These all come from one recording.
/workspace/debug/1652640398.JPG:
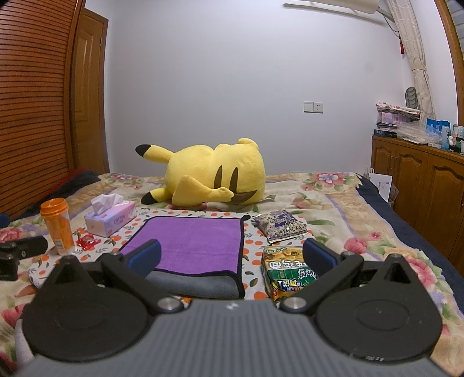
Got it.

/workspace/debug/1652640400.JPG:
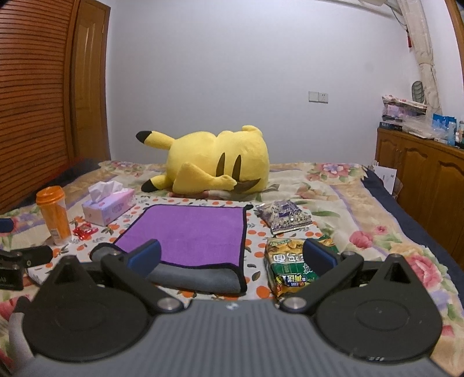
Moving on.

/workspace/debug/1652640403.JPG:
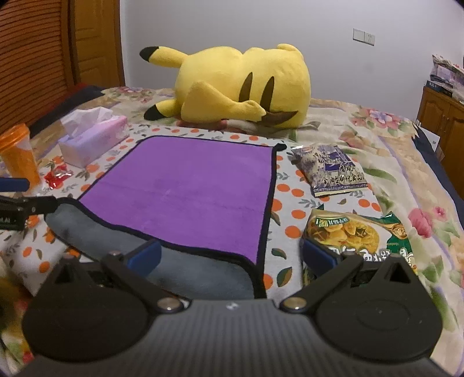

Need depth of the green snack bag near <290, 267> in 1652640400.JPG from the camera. 324 millimeters
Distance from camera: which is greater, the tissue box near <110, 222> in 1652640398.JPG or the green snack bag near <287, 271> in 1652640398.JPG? the tissue box
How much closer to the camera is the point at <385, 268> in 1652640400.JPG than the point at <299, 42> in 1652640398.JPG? 1388 millimeters
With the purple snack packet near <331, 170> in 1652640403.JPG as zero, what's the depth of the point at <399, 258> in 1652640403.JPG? -256 millimeters
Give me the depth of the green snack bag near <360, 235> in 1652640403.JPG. 201 millimeters
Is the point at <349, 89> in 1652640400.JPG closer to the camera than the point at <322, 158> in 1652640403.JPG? no
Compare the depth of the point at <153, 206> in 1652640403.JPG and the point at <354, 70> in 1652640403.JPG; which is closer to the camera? the point at <153, 206> in 1652640403.JPG
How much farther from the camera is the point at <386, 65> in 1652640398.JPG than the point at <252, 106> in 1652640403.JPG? 888 millimeters
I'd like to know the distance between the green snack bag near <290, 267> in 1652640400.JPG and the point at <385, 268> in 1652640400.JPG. 275 millimeters
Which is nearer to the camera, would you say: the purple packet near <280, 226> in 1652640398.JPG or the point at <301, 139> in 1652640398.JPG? the purple packet near <280, 226> in 1652640398.JPG
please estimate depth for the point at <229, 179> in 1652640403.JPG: 335 millimeters
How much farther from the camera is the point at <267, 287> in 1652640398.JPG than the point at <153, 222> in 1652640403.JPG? 91 millimeters
